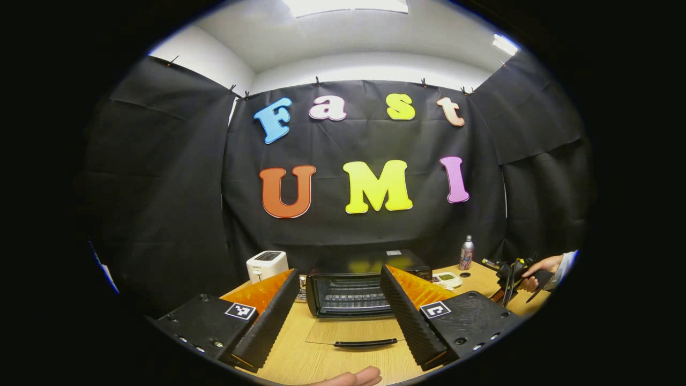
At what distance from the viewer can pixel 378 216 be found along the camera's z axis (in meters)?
0.77

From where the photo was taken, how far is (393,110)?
846 mm

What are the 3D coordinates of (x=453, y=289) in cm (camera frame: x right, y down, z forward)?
(38.6, 36.2, 40.7)

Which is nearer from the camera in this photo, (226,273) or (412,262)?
(412,262)

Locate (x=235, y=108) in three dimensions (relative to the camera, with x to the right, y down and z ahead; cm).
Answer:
(-71.6, -68.0, 85.6)

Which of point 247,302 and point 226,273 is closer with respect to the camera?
point 247,302

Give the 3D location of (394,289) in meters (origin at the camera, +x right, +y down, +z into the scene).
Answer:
(0.038, 0.075, 0.101)

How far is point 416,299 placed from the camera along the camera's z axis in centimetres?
7.9

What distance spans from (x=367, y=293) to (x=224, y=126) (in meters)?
1.20

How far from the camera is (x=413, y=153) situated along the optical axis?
0.81 metres

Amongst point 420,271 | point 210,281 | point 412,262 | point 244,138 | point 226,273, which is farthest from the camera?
point 244,138

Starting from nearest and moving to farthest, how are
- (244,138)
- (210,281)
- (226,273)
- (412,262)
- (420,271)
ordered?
(420,271)
(412,262)
(210,281)
(226,273)
(244,138)

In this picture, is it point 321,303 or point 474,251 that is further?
point 474,251

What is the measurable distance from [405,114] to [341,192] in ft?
2.08

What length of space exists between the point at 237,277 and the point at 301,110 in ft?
3.90

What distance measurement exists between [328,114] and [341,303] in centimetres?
100.7

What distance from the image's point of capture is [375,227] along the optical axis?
766 millimetres

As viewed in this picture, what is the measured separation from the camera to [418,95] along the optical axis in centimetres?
83.2

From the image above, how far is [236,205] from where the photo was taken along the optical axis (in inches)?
31.84

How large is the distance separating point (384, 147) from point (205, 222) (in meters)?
1.03

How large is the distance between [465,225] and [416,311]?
2.945ft

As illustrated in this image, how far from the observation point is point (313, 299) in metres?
0.36

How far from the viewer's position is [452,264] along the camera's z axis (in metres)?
0.70
